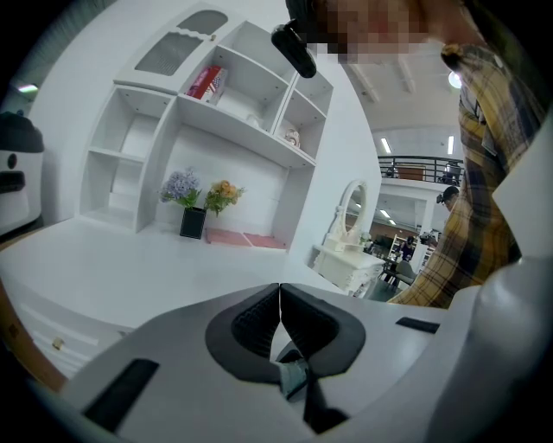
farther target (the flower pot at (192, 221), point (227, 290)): The flower pot at (192, 221)
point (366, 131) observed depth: 135.4 cm
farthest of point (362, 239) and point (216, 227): Point (362, 239)
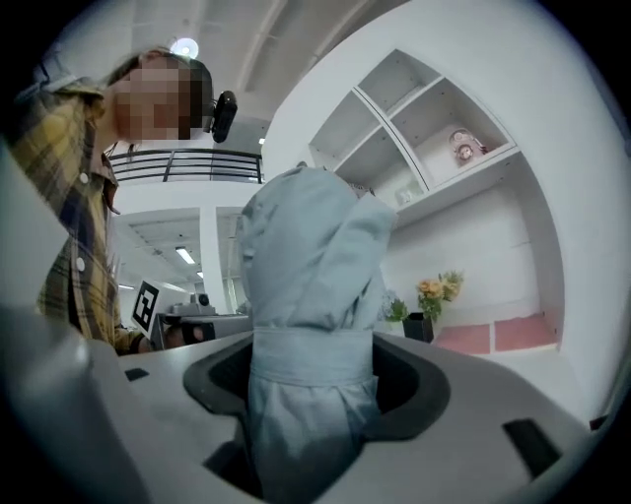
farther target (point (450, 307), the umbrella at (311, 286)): Point (450, 307)
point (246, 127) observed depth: 272.6 cm
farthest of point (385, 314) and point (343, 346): Point (385, 314)
